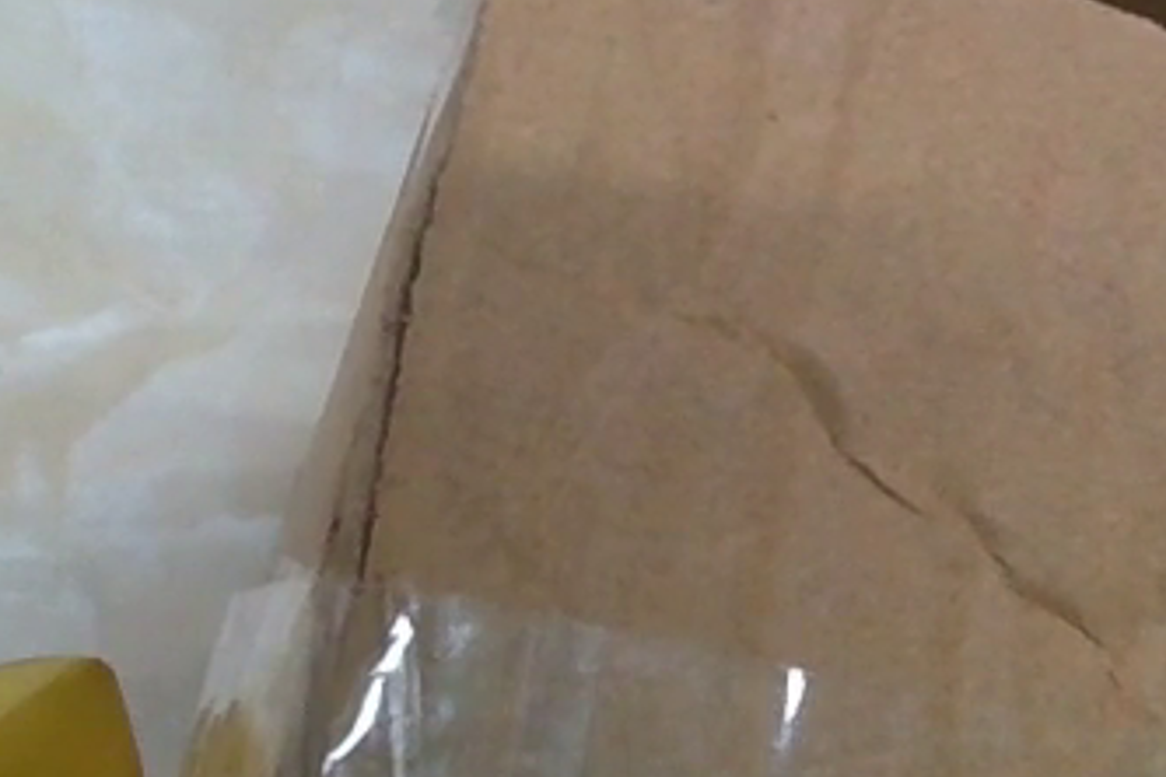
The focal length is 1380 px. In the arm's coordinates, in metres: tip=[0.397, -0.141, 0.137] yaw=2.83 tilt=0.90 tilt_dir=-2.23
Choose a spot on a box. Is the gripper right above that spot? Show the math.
Box: pixel (1083, 432)
Going straight down, the gripper lands at: (790, 738)
Offset right in the picture ≈ 0.013 m
Offset up in the picture ≈ 0.019 m
Picture right, in the arm's axes = (cos(yaw), sin(yaw)) = (cos(2.83), sin(2.83)) = (-0.952, 0.307)
Picture up, in the arm's axes = (-sin(yaw), cos(yaw)) = (-0.307, -0.952)
Move = offset right × picture right + offset up × picture up = 0.013 × (-0.952, 0.307) + 0.019 × (-0.307, -0.952) = (-0.018, -0.014) m
Target = tip + move = (0.397, -0.141) + (-0.018, -0.014) = (0.379, -0.155) m
Length of the move = √((-0.018)² + (-0.014)²) = 0.023 m
Lined up (within 0.02 m)? 0.023 ≥ 0.02, so no
